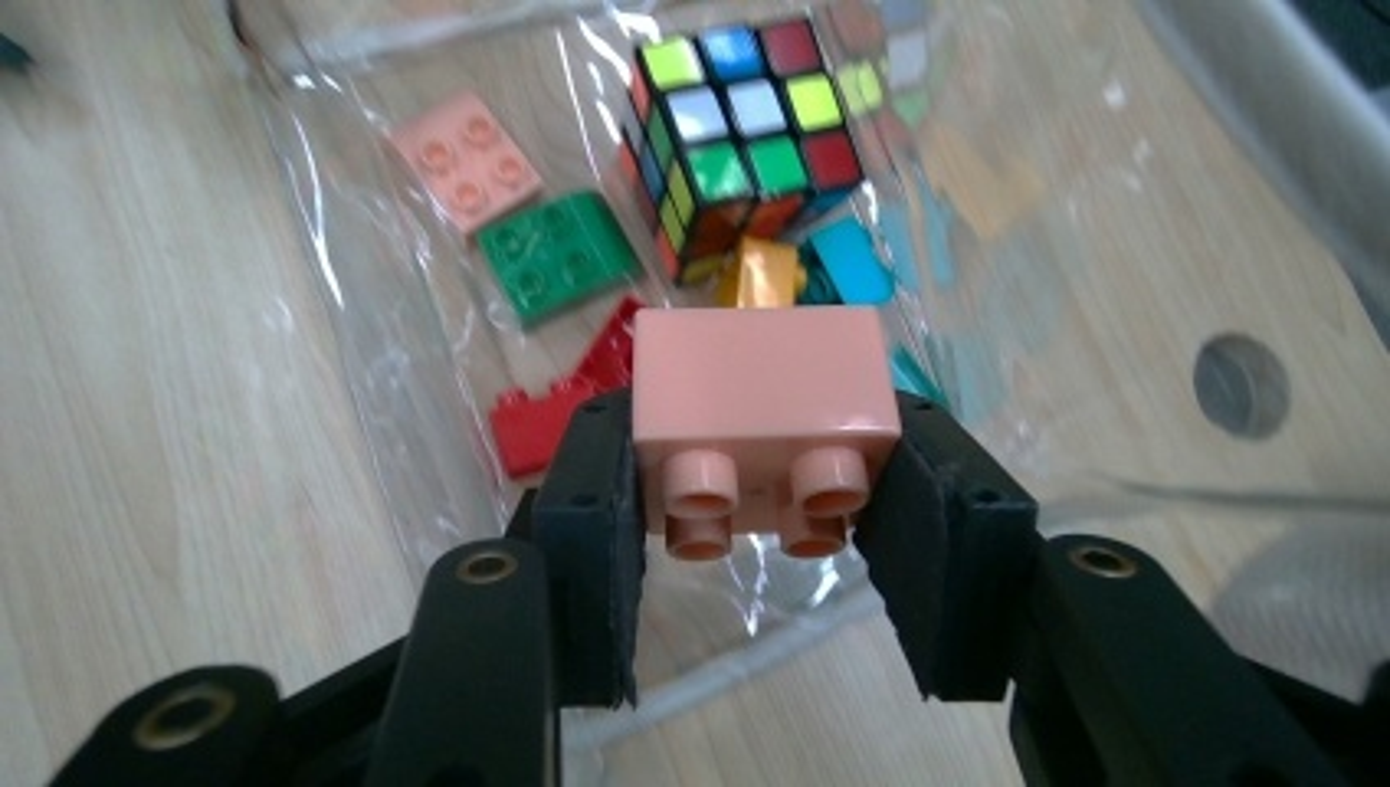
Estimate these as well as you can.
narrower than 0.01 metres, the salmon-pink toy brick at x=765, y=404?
Nope.

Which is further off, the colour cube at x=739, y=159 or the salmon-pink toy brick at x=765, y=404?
The colour cube.

